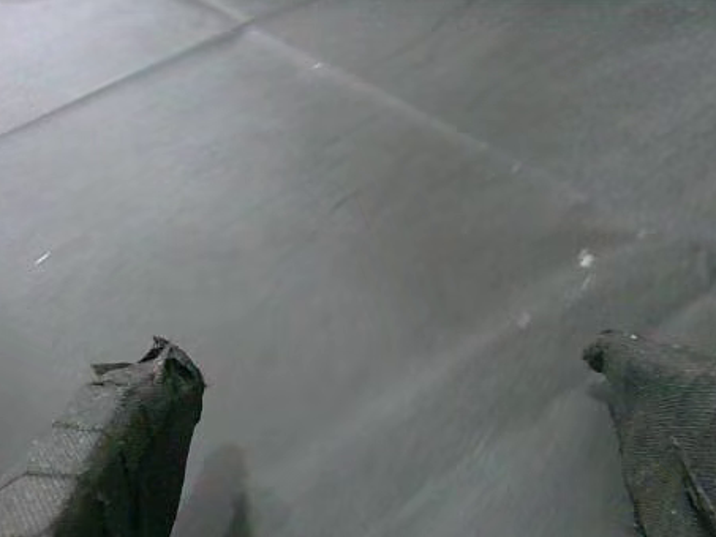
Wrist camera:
more distant of the spot at <388, 480> / the spot at <509, 153>: The spot at <509, 153>
depth to the spot at <361, 337>: 14.3 cm
the spot at <84, 300> depth: 17.3 cm
the spot at <527, 387> z-depth: 12.4 cm
